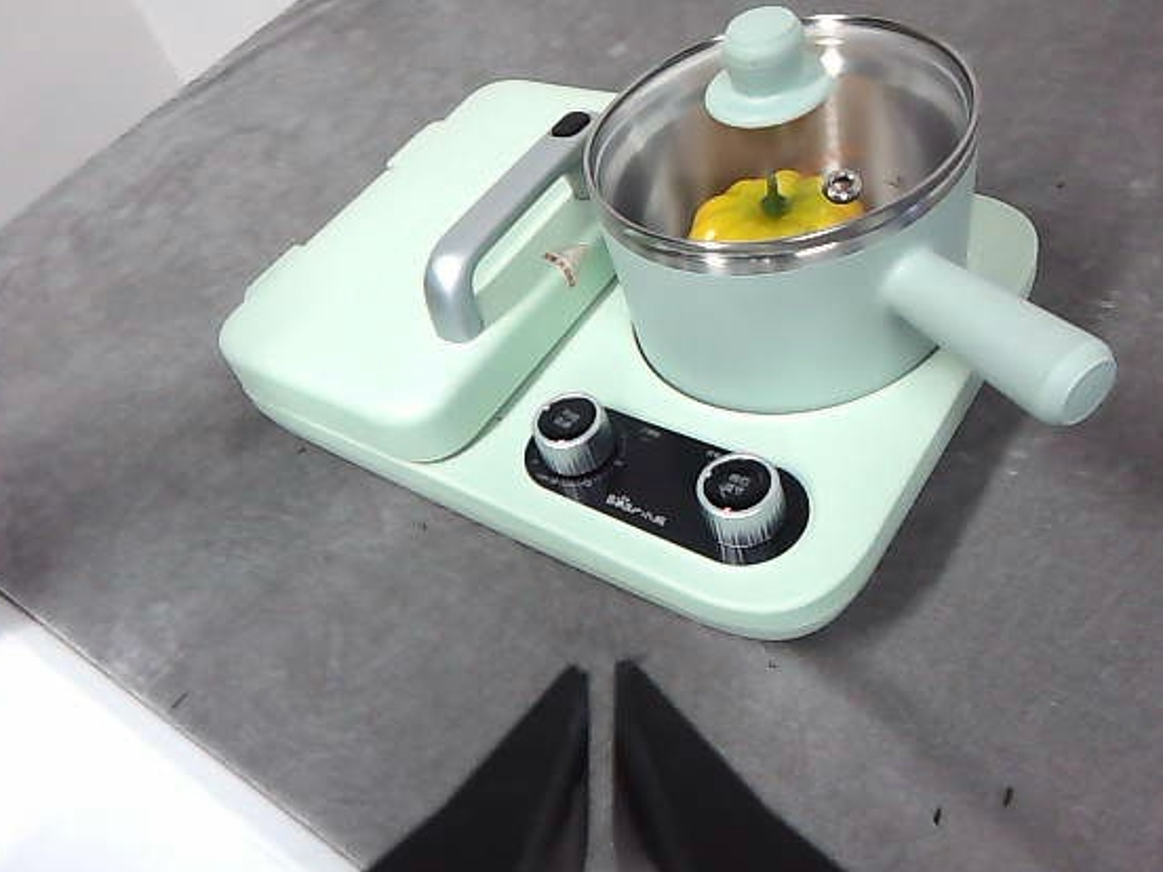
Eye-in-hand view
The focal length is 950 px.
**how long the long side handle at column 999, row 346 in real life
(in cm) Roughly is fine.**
I make the long side handle at column 999, row 346 about 9 centimeters.

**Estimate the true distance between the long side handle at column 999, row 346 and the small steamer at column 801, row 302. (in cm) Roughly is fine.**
Roughly 7 centimeters.

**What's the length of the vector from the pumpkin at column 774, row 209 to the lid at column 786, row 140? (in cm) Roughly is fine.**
They're about 3 centimeters apart.

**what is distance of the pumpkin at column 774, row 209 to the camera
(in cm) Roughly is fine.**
Around 40 centimeters.

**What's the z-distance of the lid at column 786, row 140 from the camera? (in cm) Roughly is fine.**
Roughly 38 centimeters.

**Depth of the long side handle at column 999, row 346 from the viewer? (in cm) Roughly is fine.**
The long side handle at column 999, row 346 sits about 33 centimeters away.

